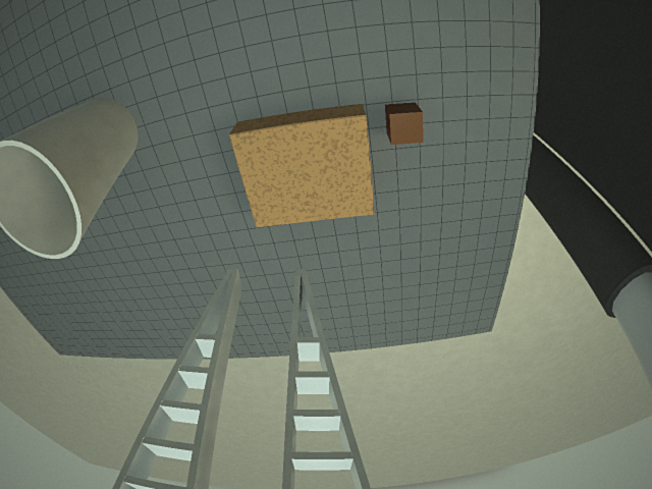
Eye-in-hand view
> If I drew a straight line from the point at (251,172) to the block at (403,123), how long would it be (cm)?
approximately 10.1cm
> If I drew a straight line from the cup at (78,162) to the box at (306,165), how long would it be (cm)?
approximately 13.5cm
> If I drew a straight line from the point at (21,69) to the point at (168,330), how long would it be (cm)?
approximately 30.6cm
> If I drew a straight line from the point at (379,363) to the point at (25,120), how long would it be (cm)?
approximately 173.9cm
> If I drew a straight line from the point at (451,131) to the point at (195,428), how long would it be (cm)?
approximately 285.0cm
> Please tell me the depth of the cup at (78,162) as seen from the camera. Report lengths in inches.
approximately 6.0in
